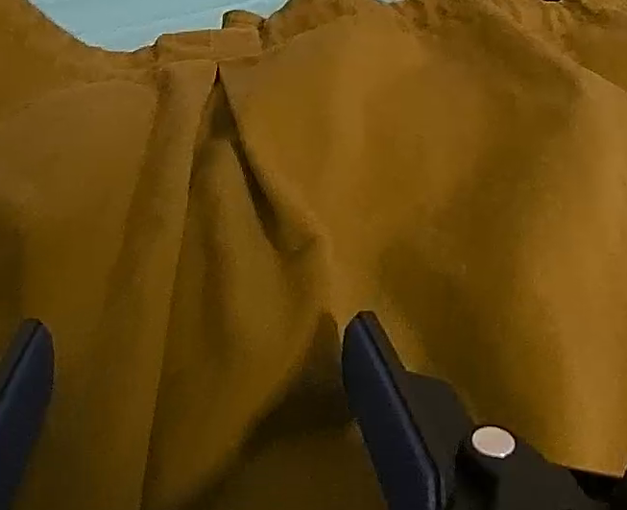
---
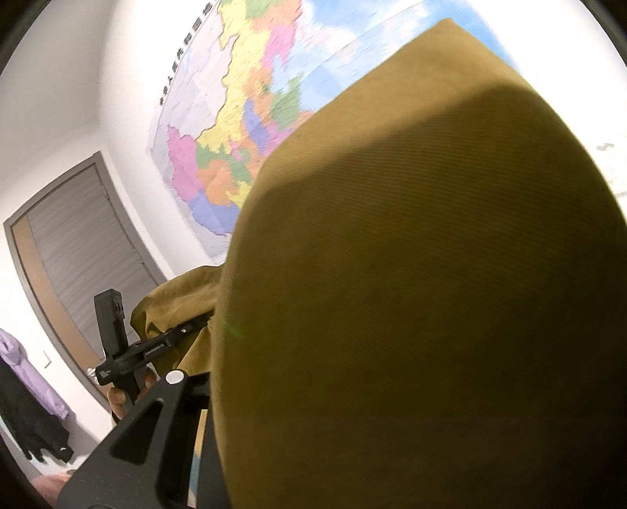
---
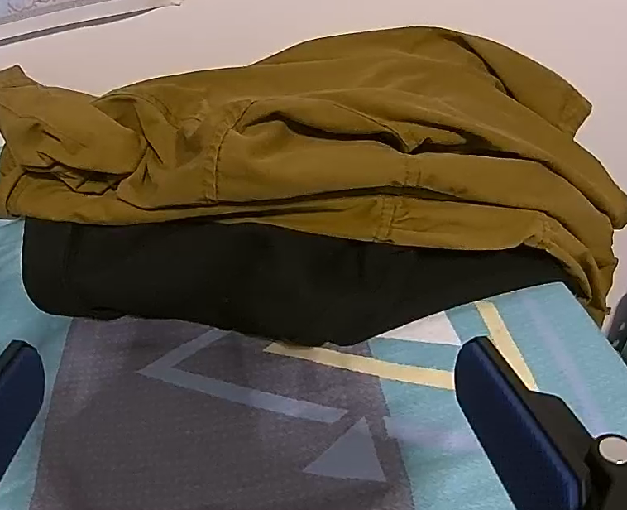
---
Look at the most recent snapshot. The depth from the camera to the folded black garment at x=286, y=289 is 24.1 centimetres.
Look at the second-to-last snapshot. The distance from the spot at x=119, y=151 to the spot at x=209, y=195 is 114.3 centimetres.
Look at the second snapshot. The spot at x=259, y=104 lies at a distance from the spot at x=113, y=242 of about 143.2 centimetres.
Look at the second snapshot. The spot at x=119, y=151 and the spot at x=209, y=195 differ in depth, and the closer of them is the spot at x=209, y=195.
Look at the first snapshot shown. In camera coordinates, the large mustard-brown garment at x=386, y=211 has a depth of 16.2 centimetres.
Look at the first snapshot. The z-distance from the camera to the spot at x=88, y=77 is 18.7 centimetres.
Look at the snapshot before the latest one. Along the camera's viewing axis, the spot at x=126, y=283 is 117.2 centimetres out.
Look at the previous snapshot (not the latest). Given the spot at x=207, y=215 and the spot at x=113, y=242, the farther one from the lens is the spot at x=113, y=242.
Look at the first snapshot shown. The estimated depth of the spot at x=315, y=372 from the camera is 12.7 centimetres.
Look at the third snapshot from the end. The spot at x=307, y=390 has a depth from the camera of 12.5 centimetres.
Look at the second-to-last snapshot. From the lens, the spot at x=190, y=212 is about 78.8 centimetres away.
